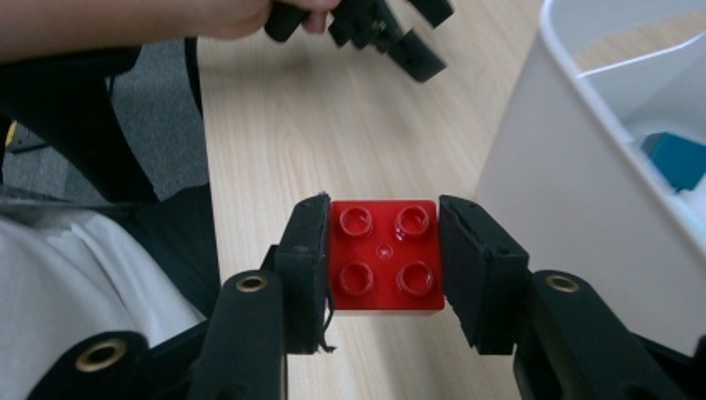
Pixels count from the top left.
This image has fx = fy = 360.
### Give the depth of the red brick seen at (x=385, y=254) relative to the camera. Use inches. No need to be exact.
Around 4 in.

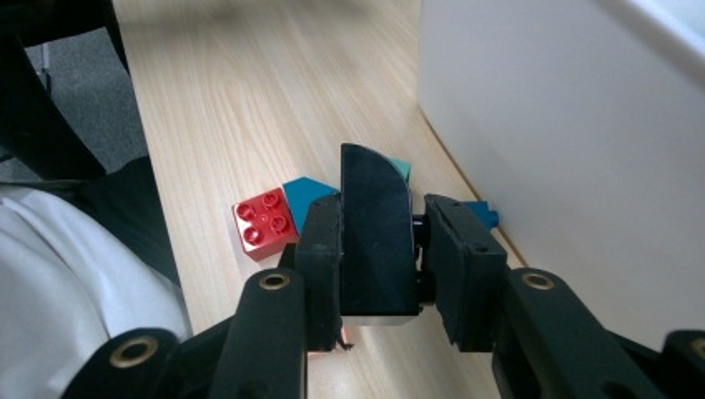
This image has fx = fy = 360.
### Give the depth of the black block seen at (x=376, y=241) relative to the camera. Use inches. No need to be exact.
Around 4 in.

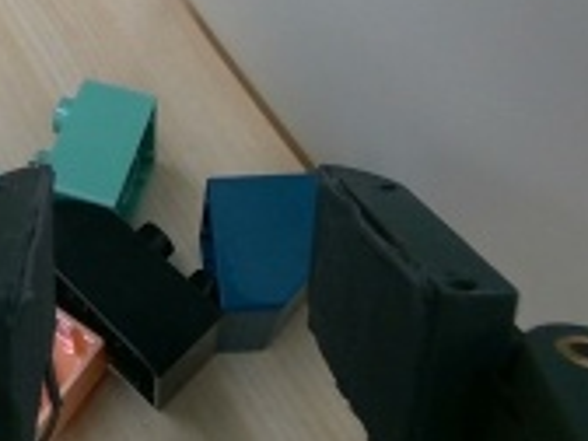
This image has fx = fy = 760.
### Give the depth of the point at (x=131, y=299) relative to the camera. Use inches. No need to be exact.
Around 6 in.

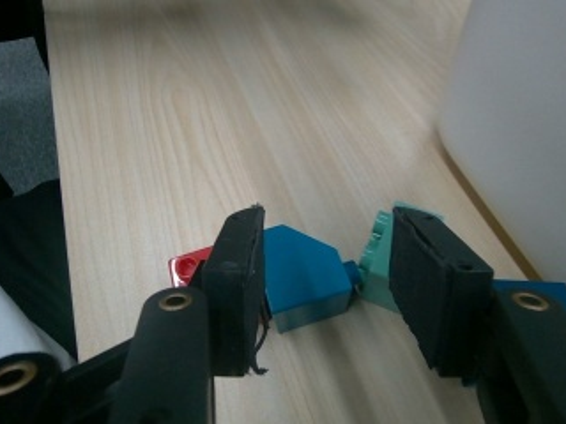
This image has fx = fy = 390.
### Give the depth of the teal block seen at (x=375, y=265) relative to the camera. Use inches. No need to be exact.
Around 5 in.

